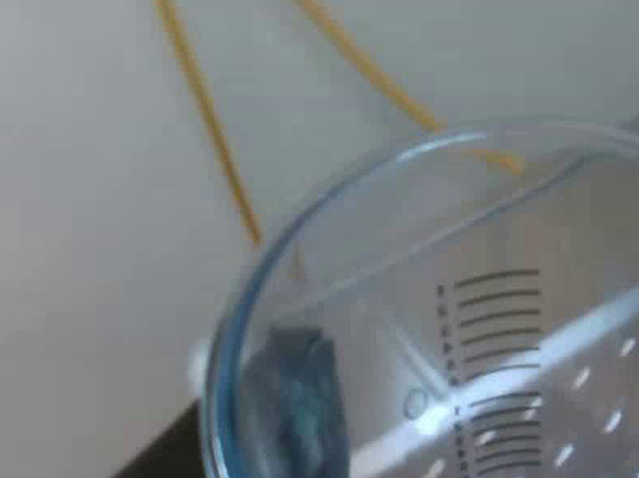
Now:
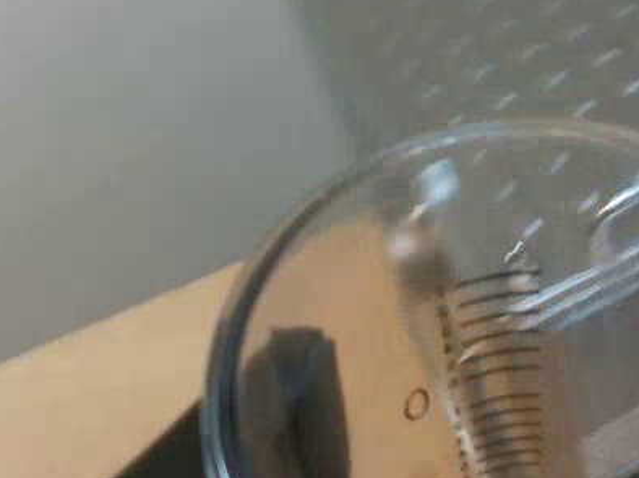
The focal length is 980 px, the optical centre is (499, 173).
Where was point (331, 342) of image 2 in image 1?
moved
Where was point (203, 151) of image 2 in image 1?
[100, 332]
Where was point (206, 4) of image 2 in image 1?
[103, 177]
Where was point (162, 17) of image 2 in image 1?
[51, 196]
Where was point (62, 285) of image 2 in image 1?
out of view
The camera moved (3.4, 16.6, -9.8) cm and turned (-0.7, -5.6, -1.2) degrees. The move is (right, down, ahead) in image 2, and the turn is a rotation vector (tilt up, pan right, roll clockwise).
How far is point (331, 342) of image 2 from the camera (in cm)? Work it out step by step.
Match in image 1: it moved, so can't triangulate
Depth ≈ 10.4 cm
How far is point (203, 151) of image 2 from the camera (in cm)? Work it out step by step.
Match in image 1: (100, 332)
Lens distortion: small
Corrected for the turn = (100, 332) rotated by (0.7, 5.6, 1.2) degrees = (205, 307)
Parallax in y = 307 - 151 = 156 px
Pixels from centre = 307 - 173 = 134 px
Depth = (focal length * move down - pixels from centre * move ahead) / parallax = (980 * 16.6 - 134 * (-9.8)) / 156 = (16268 - (-1313.2)) / 156 = 17581.2 / 156 = 112.7 cm
